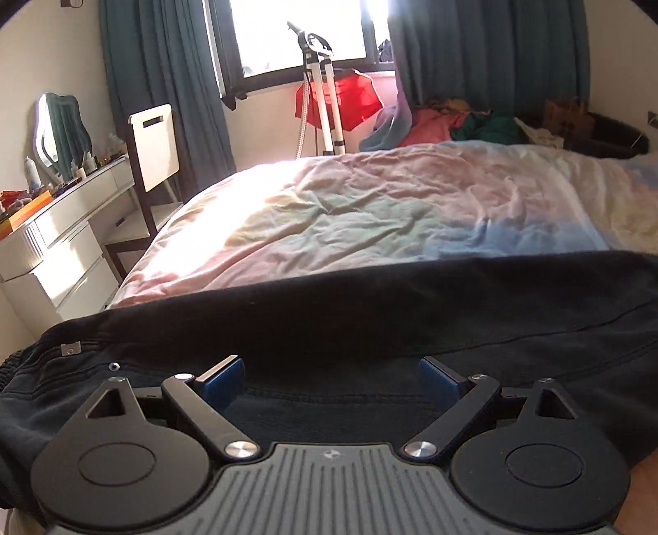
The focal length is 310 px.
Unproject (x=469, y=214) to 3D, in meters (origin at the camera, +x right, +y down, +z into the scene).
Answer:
(0.229, -0.122, 0.466)

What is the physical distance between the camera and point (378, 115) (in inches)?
53.63

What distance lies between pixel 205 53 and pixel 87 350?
1.82 m

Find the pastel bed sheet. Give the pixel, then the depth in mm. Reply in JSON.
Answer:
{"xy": [370, 205], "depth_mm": 528}

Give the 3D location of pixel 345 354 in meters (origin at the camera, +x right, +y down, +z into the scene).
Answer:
(0.010, 0.054, 0.239)

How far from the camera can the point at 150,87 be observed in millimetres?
1354

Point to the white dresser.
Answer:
(61, 243)

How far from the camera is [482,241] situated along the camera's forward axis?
0.41 m

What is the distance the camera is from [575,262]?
0.875 feet

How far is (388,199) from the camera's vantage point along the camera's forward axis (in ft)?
1.75

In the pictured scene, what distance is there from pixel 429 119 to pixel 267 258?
4.283ft

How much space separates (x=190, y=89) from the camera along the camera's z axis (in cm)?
137.8

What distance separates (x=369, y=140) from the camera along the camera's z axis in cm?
137.9

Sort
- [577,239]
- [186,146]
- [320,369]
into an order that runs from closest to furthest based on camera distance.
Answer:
[320,369], [577,239], [186,146]

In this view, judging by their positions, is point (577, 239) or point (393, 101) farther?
point (393, 101)

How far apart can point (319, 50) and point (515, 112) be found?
1.27 metres

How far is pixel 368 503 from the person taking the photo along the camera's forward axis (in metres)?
0.05

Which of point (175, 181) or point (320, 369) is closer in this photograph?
point (320, 369)

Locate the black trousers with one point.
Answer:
[370, 324]

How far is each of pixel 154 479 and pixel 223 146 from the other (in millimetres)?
1891
